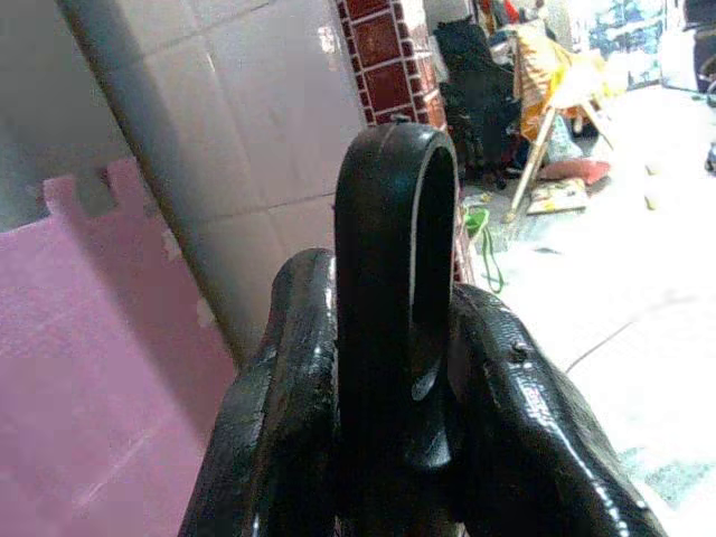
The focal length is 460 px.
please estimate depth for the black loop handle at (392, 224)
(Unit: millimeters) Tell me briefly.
About 62 mm from the camera.
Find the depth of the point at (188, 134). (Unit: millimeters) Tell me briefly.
Maybe 645 mm.
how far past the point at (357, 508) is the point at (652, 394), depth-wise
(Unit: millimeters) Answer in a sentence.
Depth difference is 1002 mm.
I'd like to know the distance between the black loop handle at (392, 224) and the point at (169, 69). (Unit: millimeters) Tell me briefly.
Roughly 659 mm.
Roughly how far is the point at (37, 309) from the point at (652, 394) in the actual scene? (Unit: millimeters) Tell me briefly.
Around 1205 mm, point to point.
